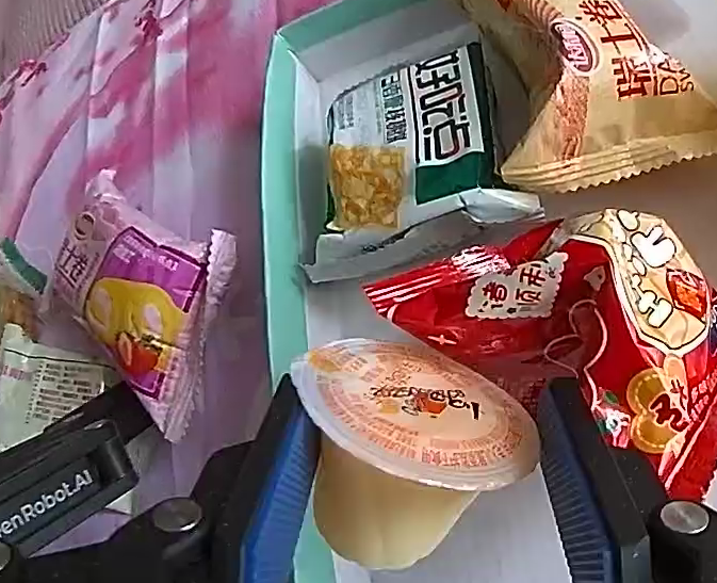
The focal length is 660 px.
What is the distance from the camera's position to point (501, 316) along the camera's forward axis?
139mm

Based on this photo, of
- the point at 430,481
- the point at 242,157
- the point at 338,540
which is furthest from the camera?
the point at 242,157

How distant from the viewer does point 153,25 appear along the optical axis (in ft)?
1.051

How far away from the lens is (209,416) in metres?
0.214

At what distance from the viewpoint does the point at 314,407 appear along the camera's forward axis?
0.364 feet

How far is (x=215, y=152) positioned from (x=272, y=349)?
11.4 cm

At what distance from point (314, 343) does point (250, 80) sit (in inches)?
5.14

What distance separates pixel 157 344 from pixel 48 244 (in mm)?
132

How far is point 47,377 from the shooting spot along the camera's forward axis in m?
0.229

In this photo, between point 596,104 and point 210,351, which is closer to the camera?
point 596,104

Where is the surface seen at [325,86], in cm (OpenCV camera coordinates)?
(-1.3, -7.8, 24.3)

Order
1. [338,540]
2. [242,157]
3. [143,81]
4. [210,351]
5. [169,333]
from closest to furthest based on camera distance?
[338,540]
[169,333]
[210,351]
[242,157]
[143,81]

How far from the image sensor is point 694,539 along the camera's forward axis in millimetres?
70

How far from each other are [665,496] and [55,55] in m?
0.408

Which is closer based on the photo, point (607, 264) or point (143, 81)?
point (607, 264)

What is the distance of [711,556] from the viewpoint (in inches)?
2.63

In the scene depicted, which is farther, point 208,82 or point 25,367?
point 208,82

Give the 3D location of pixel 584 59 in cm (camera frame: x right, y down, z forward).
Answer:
(5.5, -5.7, 14.7)

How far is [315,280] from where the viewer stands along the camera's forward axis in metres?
0.195

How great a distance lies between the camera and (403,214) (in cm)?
17.3

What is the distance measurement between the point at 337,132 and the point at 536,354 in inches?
3.78

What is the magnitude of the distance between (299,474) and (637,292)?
76 millimetres

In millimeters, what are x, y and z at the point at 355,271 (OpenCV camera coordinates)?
(-1, -6, 192)
